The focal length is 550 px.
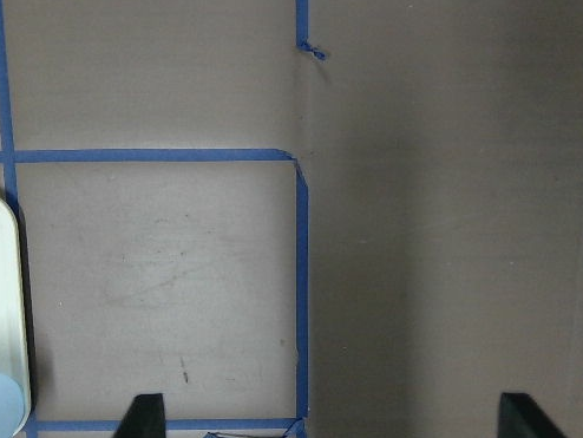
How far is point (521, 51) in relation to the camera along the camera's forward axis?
43.5 cm

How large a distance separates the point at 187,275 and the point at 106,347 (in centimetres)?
9.6

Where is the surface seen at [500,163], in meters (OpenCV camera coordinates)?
(0.173, -0.046, 0.451)

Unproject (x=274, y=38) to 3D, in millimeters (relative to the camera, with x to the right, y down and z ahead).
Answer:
(-14, -143, 432)

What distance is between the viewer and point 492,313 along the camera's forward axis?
1.553 ft

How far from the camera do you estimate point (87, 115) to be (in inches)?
17.38

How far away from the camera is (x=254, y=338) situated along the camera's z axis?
1.562 ft

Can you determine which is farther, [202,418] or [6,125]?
[202,418]

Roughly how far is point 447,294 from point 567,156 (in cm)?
15.1

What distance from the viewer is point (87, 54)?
43.3 cm

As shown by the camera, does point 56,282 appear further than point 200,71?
Yes

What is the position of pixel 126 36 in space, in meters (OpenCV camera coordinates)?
(-0.130, -0.145, 0.431)

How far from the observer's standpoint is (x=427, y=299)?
471 mm

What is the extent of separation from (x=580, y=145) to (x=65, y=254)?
0.437 metres

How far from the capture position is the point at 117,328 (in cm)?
47.4

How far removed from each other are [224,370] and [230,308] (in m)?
0.056

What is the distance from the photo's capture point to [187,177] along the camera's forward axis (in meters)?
0.451

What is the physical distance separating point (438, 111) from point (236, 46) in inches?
6.72

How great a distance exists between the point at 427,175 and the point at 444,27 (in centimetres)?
11.8

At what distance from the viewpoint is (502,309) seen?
47.3 centimetres

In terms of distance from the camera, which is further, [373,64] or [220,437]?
[220,437]
